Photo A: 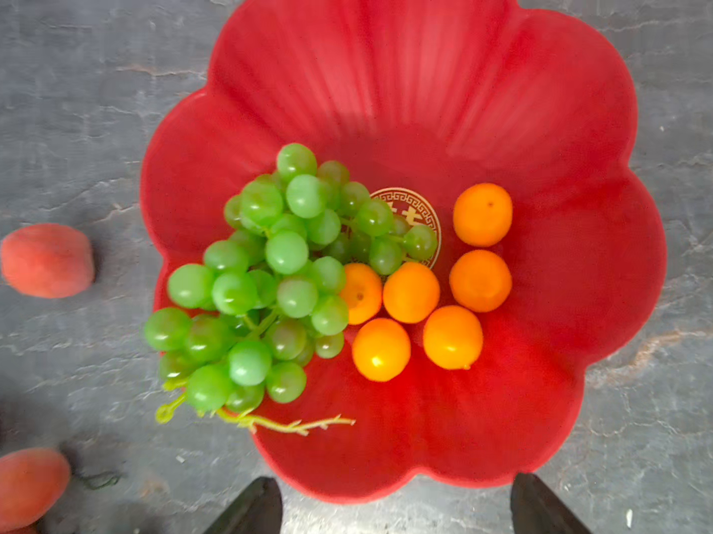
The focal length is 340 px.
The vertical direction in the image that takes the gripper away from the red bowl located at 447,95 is down.
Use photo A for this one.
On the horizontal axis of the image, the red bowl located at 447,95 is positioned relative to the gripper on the right.
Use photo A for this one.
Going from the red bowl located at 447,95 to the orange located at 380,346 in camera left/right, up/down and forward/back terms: 38mm left, 135mm down and 15mm back.
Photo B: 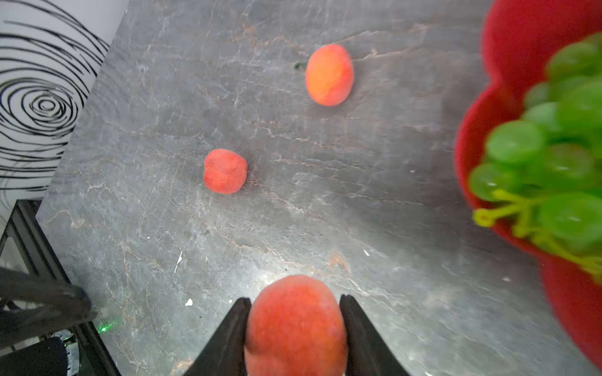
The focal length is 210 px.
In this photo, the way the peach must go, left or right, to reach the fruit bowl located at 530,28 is right.
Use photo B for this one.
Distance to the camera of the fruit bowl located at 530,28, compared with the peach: farther.
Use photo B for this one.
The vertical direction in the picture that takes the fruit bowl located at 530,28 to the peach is down.
